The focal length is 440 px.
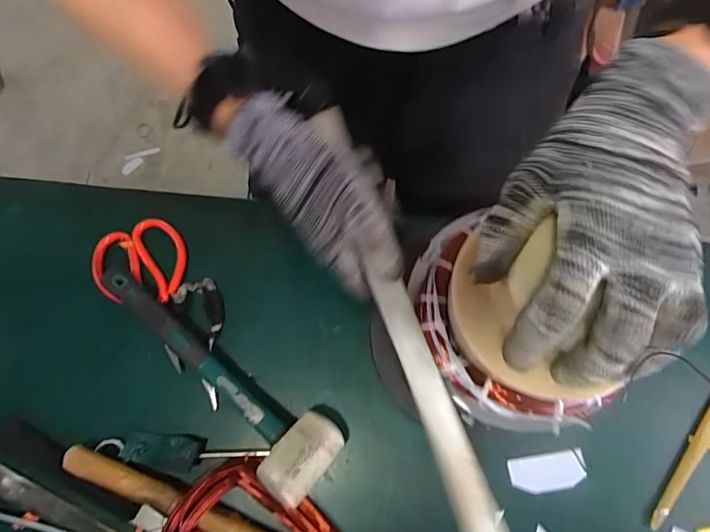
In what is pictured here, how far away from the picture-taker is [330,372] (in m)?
0.448

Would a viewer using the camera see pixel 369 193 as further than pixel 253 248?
No

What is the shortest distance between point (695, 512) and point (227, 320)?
0.472 meters

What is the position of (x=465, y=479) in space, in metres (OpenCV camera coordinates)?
(0.067, 0.130, 0.270)

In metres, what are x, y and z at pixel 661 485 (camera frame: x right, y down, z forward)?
(0.282, 0.202, 0.409)

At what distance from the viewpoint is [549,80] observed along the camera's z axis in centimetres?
38.6

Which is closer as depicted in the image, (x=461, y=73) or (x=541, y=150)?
(x=541, y=150)

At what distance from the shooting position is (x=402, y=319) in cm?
28.9

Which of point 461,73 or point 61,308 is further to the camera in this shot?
point 61,308

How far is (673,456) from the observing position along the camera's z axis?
0.415m

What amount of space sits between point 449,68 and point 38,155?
1377 mm

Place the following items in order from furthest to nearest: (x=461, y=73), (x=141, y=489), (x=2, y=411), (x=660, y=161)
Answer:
(x=2, y=411), (x=141, y=489), (x=461, y=73), (x=660, y=161)

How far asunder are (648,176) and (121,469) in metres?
0.452

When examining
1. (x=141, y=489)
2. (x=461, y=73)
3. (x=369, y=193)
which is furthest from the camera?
(x=141, y=489)

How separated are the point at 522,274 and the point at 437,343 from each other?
0.280 ft

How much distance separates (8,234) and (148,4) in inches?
13.01

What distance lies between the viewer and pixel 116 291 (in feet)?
1.458

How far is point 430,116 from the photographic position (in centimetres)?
37.8

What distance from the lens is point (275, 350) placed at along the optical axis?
0.448 meters

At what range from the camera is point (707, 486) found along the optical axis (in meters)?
0.409

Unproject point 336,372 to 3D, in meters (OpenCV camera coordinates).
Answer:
(-0.018, 0.108, 0.449)

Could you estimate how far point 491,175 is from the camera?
0.458 metres

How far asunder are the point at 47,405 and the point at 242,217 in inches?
10.54
